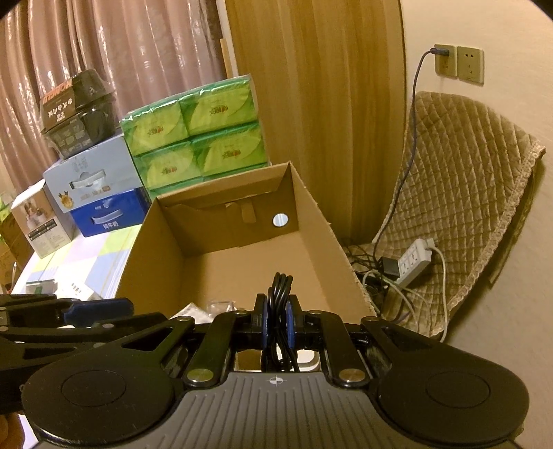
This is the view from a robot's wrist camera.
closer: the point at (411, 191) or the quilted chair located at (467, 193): The quilted chair located at (467, 193).
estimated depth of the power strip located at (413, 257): 620 mm.
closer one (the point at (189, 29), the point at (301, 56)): The point at (301, 56).
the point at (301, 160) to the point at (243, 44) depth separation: 235 mm.
